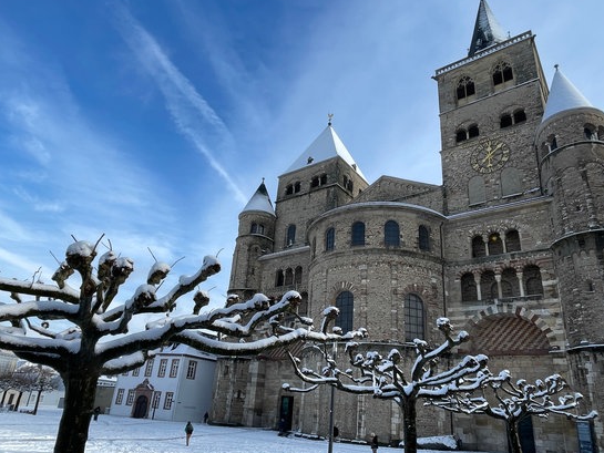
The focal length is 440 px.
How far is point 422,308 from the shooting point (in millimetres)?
25636

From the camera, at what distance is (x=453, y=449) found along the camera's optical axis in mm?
22281

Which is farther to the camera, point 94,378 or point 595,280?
point 595,280

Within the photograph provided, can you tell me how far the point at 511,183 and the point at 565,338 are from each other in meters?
10.5

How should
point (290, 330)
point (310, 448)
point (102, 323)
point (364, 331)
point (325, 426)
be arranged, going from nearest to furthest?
point (102, 323), point (290, 330), point (364, 331), point (310, 448), point (325, 426)

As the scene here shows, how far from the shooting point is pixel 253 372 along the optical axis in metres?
32.5

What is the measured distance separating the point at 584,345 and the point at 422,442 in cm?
913

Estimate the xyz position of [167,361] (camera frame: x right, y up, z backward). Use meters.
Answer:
(-12.45, -12.57, -40.46)

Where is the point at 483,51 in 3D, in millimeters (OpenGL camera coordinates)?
(14763, 14207, -35688)

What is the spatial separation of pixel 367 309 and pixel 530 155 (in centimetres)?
1484

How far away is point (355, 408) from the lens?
23491mm

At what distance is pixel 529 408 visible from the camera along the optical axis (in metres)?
15.7

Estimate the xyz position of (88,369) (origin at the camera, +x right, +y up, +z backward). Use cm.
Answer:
(-350, -234, -712)

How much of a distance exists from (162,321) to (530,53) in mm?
34401

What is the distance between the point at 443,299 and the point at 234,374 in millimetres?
16984

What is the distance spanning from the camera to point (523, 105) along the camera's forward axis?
3096 centimetres

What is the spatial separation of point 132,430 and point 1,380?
2353 cm

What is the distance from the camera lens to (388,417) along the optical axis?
22715 mm

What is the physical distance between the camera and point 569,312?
864 inches

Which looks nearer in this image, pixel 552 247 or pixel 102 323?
pixel 102 323

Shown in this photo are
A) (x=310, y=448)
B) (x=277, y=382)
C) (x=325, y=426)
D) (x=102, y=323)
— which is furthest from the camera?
(x=277, y=382)

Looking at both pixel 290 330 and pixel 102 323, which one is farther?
pixel 290 330

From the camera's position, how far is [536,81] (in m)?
31.0
